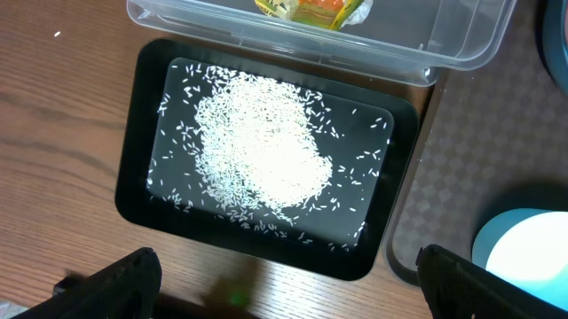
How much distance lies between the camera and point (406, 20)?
286mm

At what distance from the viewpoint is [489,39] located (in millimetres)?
190

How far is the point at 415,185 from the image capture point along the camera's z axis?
1.013 feet

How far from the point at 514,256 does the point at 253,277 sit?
0.954ft

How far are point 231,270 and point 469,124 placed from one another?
308mm

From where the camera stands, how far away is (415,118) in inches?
11.32

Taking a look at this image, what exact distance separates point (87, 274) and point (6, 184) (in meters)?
0.14

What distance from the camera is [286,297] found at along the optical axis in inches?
13.34

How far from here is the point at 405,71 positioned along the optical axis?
28.8cm

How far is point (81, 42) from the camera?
0.31 meters

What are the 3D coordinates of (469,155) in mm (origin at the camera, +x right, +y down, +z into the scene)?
(193, -5, 301)

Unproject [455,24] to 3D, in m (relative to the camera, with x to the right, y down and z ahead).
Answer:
(0.150, -0.120, 0.252)

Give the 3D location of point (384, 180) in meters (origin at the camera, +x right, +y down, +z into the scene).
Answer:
(0.105, 0.022, 0.305)

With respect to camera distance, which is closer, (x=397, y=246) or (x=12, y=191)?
(x=397, y=246)

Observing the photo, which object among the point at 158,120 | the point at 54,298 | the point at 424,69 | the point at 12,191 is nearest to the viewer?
the point at 54,298

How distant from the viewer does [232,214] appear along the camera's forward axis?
32.5 centimetres

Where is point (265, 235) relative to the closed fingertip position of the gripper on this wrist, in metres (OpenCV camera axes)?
(-0.022, 0.052, 0.231)

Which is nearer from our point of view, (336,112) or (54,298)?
(54,298)

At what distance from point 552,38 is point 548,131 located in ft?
0.30

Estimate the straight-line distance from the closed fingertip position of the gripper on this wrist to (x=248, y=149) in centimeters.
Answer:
22.5

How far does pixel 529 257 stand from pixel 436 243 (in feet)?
0.33

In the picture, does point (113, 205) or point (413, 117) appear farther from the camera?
point (113, 205)

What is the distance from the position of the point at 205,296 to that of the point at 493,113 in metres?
0.38

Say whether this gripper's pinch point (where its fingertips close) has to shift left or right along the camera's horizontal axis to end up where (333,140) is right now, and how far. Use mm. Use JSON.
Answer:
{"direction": "right", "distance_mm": 51}

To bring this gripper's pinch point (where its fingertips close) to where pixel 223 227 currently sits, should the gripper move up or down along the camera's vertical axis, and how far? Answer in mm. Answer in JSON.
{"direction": "down", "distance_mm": 43}

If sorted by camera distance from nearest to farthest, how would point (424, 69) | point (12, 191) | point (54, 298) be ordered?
point (54, 298), point (424, 69), point (12, 191)

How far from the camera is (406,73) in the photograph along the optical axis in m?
0.29
